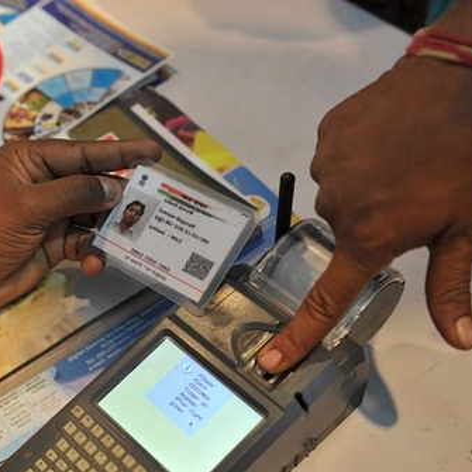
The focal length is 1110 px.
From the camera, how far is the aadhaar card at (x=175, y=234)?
70.7 centimetres

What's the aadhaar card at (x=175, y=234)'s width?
8.6 centimetres

